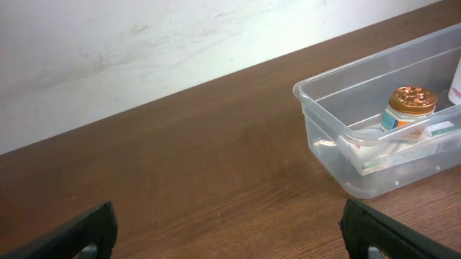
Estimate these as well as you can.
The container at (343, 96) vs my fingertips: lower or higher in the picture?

higher

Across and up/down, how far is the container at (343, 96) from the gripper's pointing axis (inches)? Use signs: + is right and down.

6.0, 1.0

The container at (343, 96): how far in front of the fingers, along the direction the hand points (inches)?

9.2

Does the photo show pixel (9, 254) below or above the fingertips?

below

